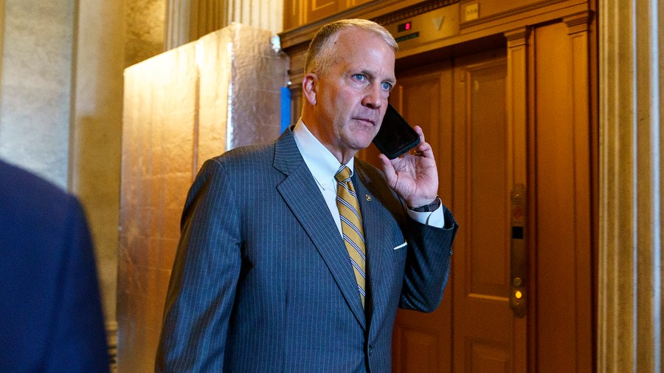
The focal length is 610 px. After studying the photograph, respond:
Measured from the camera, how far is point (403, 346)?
3449mm

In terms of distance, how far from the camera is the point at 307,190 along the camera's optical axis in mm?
1675

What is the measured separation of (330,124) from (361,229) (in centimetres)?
32

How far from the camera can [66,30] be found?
5.88 m

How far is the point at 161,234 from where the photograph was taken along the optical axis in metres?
4.32

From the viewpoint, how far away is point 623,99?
228cm

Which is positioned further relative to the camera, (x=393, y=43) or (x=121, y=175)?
(x=121, y=175)

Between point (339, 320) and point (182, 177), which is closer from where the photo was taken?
point (339, 320)

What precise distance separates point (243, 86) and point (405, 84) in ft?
3.35

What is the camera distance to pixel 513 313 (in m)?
2.81

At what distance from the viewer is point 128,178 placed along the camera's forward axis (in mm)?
4879

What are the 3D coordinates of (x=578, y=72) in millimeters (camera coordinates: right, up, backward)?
(1032, 477, -2549)

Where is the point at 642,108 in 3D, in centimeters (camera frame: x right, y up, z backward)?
(114, 29, -222)

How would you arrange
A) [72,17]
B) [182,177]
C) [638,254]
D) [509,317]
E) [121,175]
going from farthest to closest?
[72,17], [121,175], [182,177], [509,317], [638,254]

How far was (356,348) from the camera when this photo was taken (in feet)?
5.22

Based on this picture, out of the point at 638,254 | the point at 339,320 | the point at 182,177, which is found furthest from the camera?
the point at 182,177

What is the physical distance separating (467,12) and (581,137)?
34.2 inches

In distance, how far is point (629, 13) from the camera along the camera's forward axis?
228 cm

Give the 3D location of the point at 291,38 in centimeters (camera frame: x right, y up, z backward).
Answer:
(-27, 96, -395)

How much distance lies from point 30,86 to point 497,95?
4.55 meters

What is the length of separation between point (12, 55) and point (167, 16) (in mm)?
1762

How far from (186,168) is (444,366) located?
2.13 m

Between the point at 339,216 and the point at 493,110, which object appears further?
the point at 493,110
